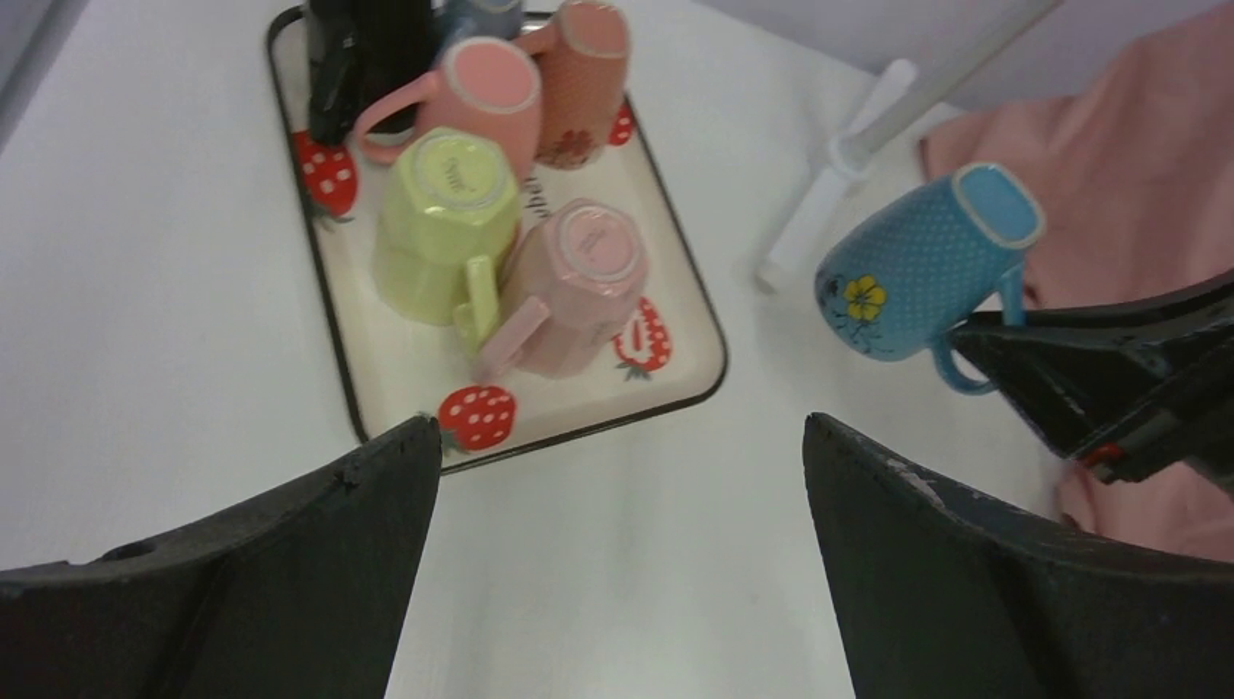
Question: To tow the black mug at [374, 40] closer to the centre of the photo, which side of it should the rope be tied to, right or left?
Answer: Right

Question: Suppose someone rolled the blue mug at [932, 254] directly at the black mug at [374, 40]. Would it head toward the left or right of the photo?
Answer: Left

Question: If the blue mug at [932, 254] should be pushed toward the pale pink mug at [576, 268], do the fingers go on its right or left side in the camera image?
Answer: Right

